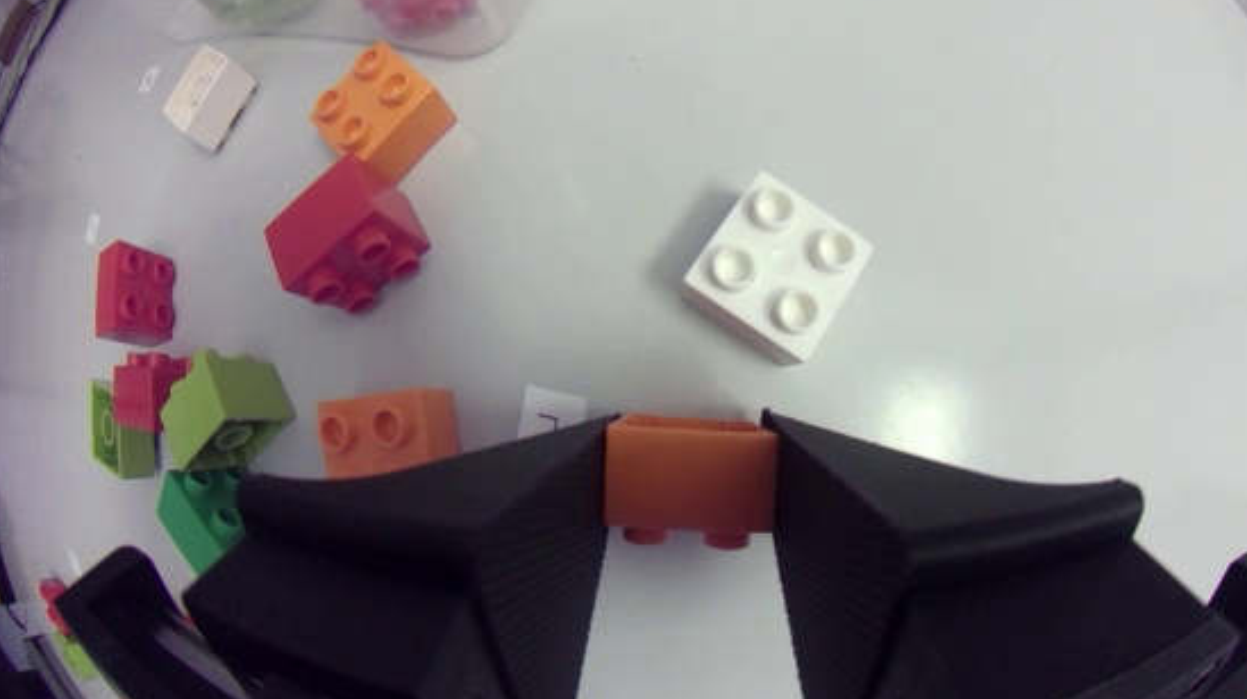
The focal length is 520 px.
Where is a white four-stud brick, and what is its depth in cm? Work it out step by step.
Position in the image: (780, 266)
Opposite edges: (721, 227), (839, 312)
Apparent size = sqrt((839 - 721)^2 + (312 - 227)^2) = 145 px
True size ≈ 3.1 cm
Distance from the camera = focal length * true size / apparent size = 520 * 3.1 / 145 = 11.1 cm
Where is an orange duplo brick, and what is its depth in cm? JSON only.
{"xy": [691, 479], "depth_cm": 8.5}
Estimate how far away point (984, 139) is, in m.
0.14
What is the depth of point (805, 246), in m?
0.11
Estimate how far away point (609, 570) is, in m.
0.11
